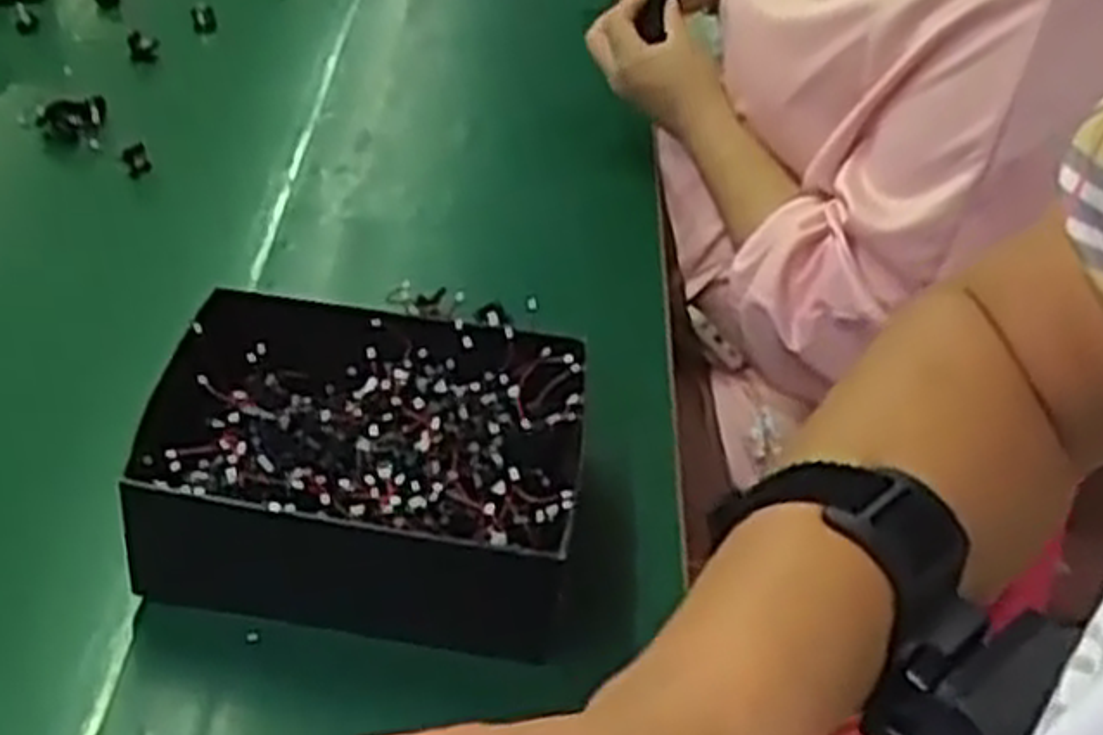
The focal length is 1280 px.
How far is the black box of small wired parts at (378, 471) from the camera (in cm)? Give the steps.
Edges: (136, 435), (578, 502)
True size ~ 25.4 cm
Size in the image = sqrt((578 - 136)**2 + (502 - 435)**2) = 447 px
Depth = focal length * true size / size in the image = 1280 * 25.4 / 447 = 72.7 cm
